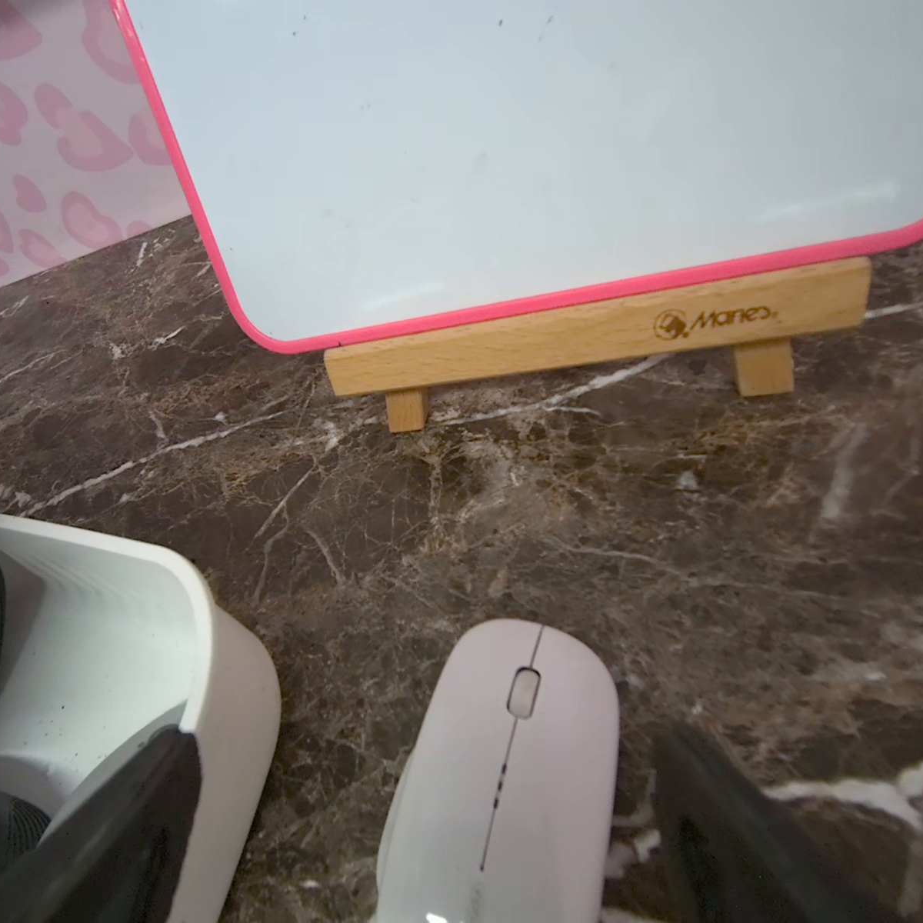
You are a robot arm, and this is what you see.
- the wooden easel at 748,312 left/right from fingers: right 0.109 m
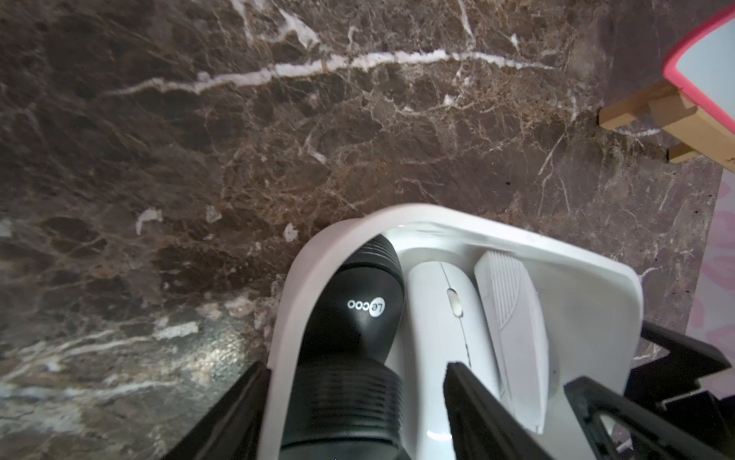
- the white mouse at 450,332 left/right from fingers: right 0.049 m
